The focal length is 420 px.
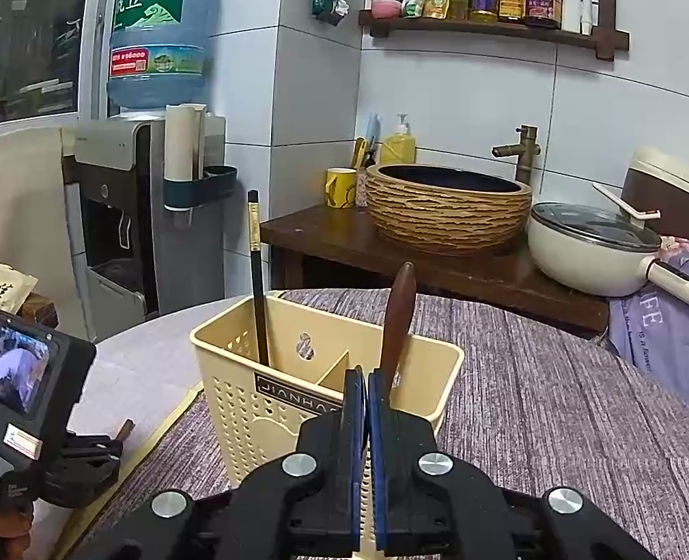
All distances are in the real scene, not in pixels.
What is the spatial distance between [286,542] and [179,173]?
2.979 ft

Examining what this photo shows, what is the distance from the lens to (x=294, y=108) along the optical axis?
3.282 ft

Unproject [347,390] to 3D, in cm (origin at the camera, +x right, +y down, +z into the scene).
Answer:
(0.1, 3.0, 11.1)

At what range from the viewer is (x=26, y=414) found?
173mm

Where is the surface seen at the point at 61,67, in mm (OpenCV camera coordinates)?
(-813, -597, 883)

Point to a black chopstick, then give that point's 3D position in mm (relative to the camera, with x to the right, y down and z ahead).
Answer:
(257,276), at (-57, -2, 272)

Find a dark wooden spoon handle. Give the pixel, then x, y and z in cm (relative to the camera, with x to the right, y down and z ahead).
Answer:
[398, 322], at (3.0, 2.4, 23.2)

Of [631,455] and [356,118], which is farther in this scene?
[356,118]

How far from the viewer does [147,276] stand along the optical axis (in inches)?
37.34

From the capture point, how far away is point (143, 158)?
82.8 centimetres

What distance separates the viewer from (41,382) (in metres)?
0.186

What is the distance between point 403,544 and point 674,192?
945mm

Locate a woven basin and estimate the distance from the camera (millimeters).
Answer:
(444, 207), 779 millimeters

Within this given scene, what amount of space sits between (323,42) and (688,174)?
3.203 feet

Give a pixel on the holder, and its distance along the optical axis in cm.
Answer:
(286, 383), 20.1 cm

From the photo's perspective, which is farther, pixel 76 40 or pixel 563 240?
pixel 76 40

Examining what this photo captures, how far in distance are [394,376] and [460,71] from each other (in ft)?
3.544

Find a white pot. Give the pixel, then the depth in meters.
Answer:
(593, 246), 0.630 meters

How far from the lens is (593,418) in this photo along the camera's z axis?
38.2cm

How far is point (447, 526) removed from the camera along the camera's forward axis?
0.066m

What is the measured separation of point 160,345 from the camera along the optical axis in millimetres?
479

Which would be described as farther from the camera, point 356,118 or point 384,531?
point 356,118
